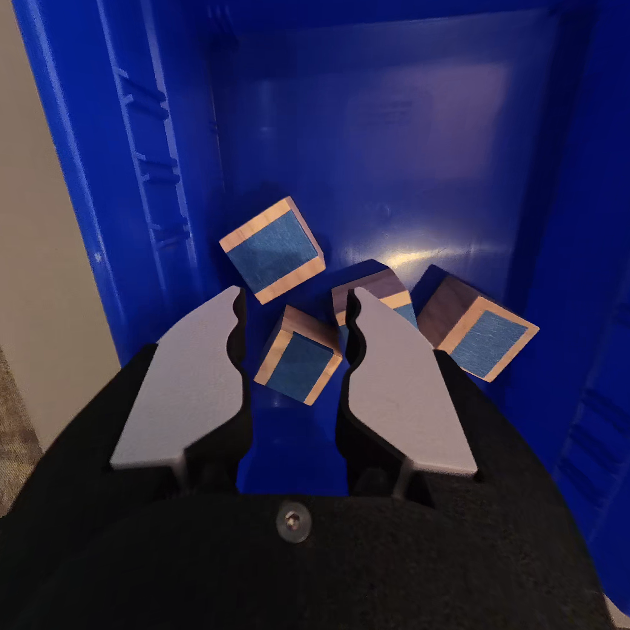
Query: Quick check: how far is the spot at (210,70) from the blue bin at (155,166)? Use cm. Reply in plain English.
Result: About 8.1 cm.
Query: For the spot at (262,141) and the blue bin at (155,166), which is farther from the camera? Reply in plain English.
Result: The spot at (262,141), by depth.
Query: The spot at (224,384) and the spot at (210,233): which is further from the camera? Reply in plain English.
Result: That's the spot at (210,233).
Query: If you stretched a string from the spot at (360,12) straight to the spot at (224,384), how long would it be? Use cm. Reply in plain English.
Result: About 17.2 cm, straight-line.
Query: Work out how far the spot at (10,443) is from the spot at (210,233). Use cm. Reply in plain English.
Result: Just about 172.6 cm.
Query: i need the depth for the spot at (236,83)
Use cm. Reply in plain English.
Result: 15.2 cm.
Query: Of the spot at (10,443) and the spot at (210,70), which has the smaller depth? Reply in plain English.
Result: Closer: the spot at (210,70)
